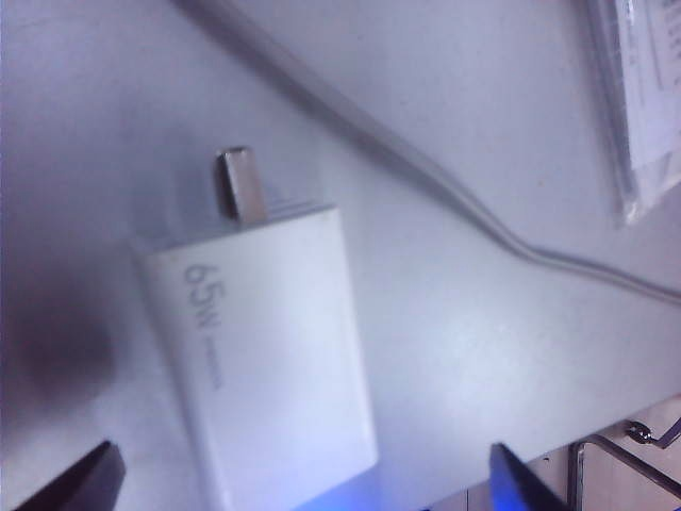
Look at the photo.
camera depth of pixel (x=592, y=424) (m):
0.227
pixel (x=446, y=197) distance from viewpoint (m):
0.164
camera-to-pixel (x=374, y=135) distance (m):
0.148
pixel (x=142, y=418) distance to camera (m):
0.130
